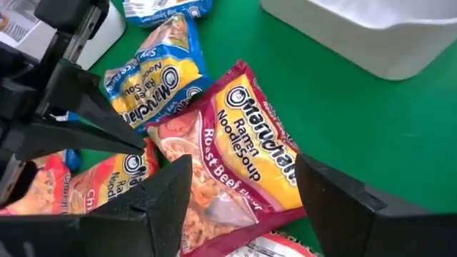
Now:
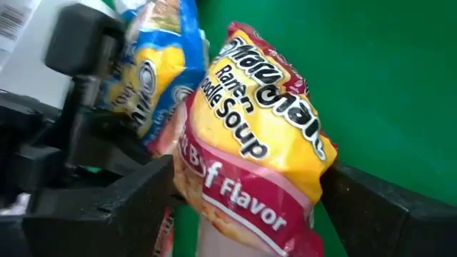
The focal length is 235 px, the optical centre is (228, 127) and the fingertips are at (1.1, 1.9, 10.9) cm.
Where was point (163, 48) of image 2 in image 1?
[181, 60]
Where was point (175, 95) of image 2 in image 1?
[188, 91]
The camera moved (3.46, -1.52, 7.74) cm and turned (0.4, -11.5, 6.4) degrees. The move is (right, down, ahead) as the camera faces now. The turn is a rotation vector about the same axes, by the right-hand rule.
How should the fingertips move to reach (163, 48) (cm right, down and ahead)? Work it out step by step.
In image 1: (181, 60)
Lens distortion: small
Corrected for the turn = (181, 60) rotated by (-0.4, 11.5, -6.4) degrees = (222, 66)
Disparity in x = 222 − 163 = 59 px
Pixels from centre = 222 − 228 = -6 px
Depth = (focal length × move right − pixels from centre × move ahead) ÷ disparity = (235 × 3.46 − (-6) × 7.74) ÷ 59 = (813.1 − (-46.44)) ÷ 59 = 859.54 ÷ 59 = 14.6 cm
Right of the camera = (x − centre x) × depth ÷ focal length = (163 − 228) × 14.6 ÷ 235 = -4.0 cm
Down from the camera = (y − centre y) × depth ÷ focal length = (48 − 127) × 14.6 ÷ 235 = -4.9 cm
Offset = (right, down, depth) − fingertips = (-4.0, -4.9, 14.6) − (1.1, 1.9, 10.9) = (-5.1, -6.8, 3.7) cm
Is that point where the fingertips would close? no
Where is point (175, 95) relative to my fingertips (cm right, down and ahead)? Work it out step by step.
In image 1: (188, 91)
Lens distortion: small
Corrected for the turn = (188, 91) rotated by (-0.4, 11.5, -6.4) degrees = (232, 95)
Disparity in x = 232 − 175 = 57 px
Pixels from centre = 232 − 228 = 4 px
Depth = (focal length × move right − pixels from centre × move ahead) ÷ disparity = (235 × 3.46 − 4 × 7.74) ÷ 57 = (813.1 − 30.96) ÷ 57 = 782.14 ÷ 57 = 13.7 cm
Right of the camera = (x − centre x) × depth ÷ focal length = (175 − 228) × 13.7 ÷ 235 = -3.1 cm
Down from the camera = (y − centre y) × depth ÷ focal length = (95 − 127) × 13.7 ÷ 235 = -1.9 cm
Offset = (right, down, depth) − fingertips = (-3.1, -1.9, 13.7) − (1.1, 1.9, 10.9) = (-4.2, -3.8, 2.8) cm
Is that point where the fingertips would close? no
